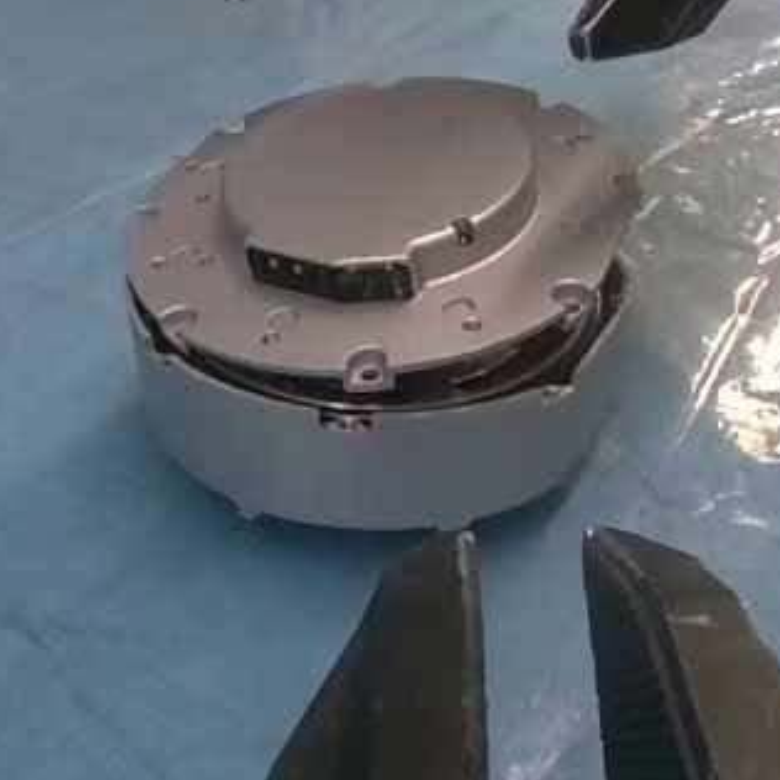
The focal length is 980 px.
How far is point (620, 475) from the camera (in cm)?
18.2
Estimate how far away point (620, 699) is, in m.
0.079
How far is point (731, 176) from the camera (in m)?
0.280
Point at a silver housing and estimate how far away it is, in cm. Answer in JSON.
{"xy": [381, 280], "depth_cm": 14.7}
